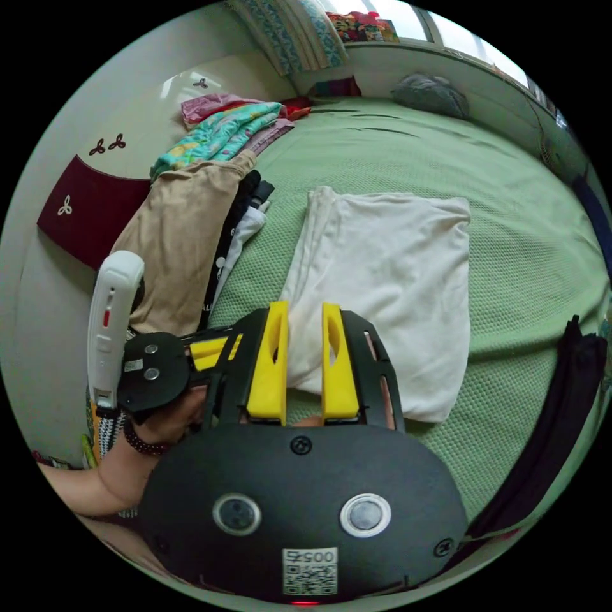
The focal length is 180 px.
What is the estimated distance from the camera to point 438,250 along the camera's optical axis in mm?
188

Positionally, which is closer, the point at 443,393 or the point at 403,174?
the point at 443,393

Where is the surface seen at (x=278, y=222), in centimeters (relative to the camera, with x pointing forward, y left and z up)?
(30.0, 5.5, 15.8)

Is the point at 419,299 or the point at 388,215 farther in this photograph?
the point at 388,215

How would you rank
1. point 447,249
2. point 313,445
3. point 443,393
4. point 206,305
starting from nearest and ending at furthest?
point 313,445, point 443,393, point 447,249, point 206,305

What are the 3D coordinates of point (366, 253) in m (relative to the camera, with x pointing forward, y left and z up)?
(0.222, -0.076, 0.074)

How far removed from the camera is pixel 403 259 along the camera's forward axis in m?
0.203

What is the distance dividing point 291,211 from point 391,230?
7.35 inches

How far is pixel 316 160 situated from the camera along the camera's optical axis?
367 mm

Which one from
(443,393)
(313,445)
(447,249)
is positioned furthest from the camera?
(447,249)

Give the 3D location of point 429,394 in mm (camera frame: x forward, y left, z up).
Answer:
(149, -127, -90)

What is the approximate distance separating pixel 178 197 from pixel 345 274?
318mm

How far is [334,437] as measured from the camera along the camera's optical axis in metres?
0.047

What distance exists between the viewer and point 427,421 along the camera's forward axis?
142mm

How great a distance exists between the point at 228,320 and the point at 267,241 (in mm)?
152

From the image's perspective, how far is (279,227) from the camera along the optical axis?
0.295 meters

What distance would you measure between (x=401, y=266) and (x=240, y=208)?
0.264m

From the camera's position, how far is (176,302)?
240mm

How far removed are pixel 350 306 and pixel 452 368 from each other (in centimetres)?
13.9

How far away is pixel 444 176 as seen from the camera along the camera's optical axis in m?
0.246

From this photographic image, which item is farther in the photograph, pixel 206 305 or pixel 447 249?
pixel 206 305

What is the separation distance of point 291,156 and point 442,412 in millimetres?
658

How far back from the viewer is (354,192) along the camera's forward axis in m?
0.281
